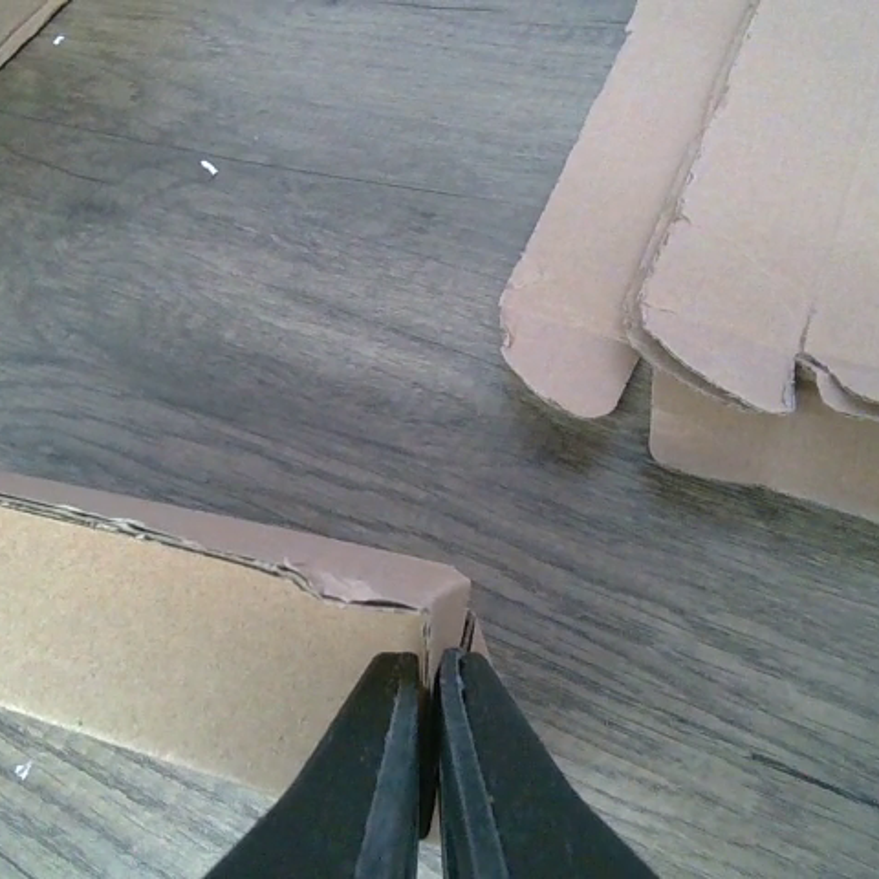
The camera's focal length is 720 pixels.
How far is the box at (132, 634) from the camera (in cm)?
11.0
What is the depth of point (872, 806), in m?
0.192
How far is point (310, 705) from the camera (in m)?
0.100
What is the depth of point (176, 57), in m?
0.415
